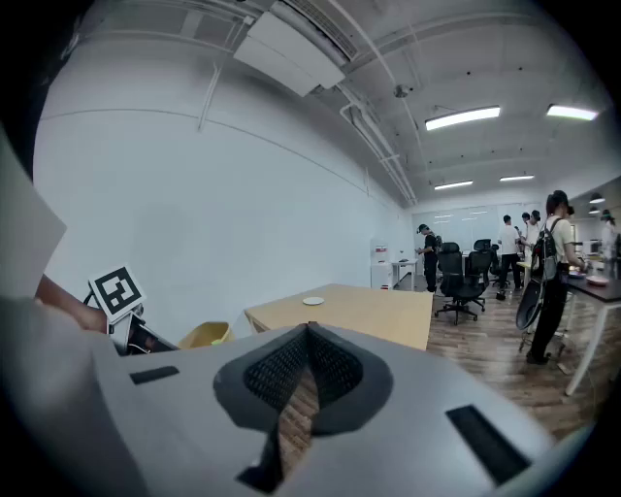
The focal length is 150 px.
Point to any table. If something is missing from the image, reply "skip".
(368, 311)

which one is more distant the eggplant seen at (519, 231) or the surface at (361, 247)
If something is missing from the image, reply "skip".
skip

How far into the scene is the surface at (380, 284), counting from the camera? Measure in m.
2.21 meters.

